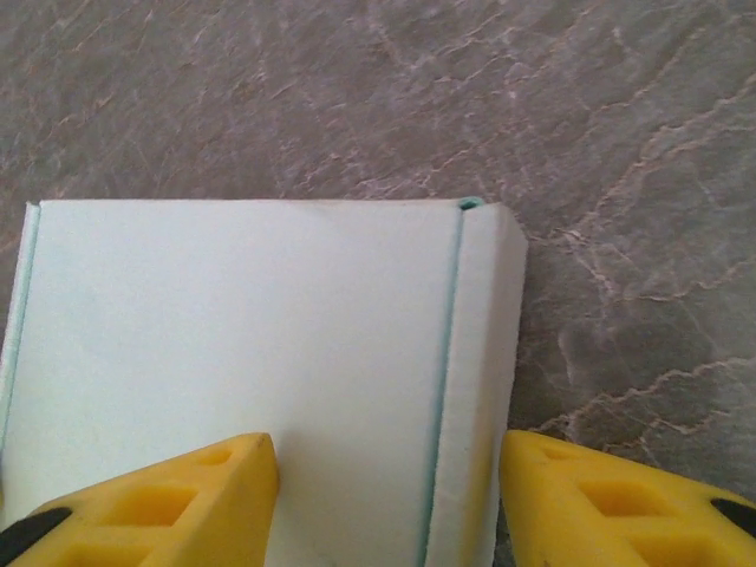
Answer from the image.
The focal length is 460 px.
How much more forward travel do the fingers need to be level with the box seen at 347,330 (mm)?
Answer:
12mm
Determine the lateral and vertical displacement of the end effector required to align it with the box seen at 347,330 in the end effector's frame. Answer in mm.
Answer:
left: 8mm, up: 22mm
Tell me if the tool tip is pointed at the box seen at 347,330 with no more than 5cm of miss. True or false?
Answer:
true
